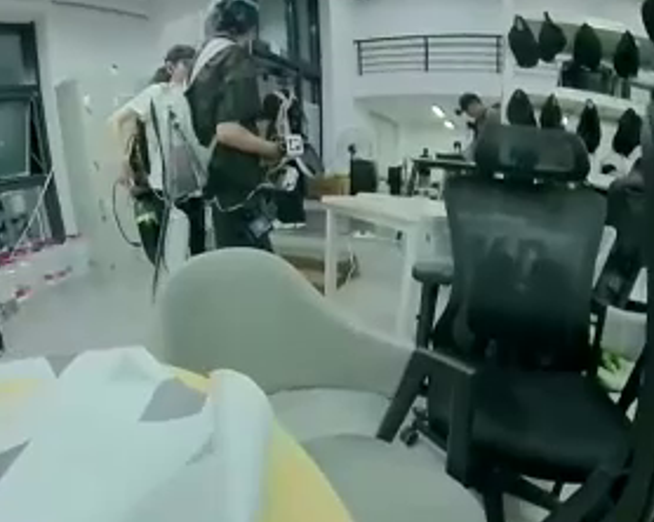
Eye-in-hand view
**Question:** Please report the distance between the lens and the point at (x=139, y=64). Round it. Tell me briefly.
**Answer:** I'd estimate 341 centimetres.

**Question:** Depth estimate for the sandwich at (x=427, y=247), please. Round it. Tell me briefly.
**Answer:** I'd need a view that shows the sandwich, and this one doesn't.

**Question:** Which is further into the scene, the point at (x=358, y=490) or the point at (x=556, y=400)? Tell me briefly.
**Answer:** Looks like the point at (x=556, y=400).

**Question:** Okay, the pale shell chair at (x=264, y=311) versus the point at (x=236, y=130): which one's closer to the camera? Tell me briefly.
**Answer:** Pretty sure it's the pale shell chair at (x=264, y=311).

